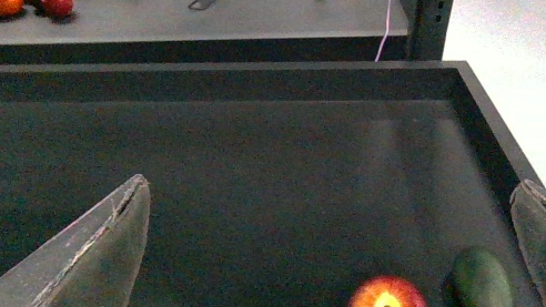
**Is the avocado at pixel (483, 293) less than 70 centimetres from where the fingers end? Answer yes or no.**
Yes.

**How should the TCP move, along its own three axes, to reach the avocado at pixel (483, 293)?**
18.7 centimetres to the right, 33.5 centimetres down and 21.5 centimetres forward.

